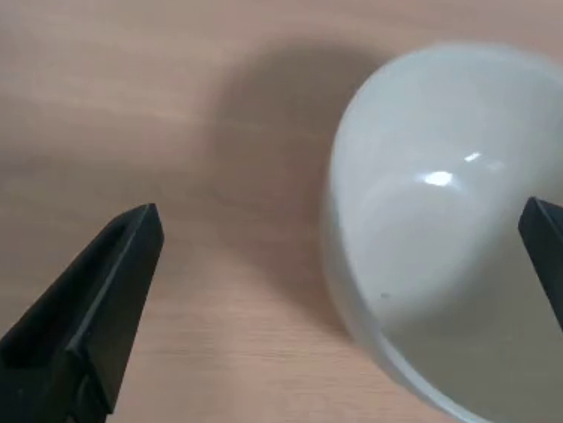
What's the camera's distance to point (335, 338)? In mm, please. The camera is 166 millimetres from point (335, 338).
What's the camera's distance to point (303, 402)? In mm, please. The camera is 156 millimetres from point (303, 402).
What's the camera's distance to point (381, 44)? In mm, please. The camera is 233 millimetres from point (381, 44).
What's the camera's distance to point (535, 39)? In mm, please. The camera is 265 millimetres from point (535, 39).
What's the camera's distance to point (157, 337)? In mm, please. The camera is 153 millimetres from point (157, 337).
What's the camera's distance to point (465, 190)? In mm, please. The camera is 202 millimetres from point (465, 190).
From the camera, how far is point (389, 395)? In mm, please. The depth is 165 millimetres.
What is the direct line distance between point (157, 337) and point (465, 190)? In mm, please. About 135 millimetres apart.
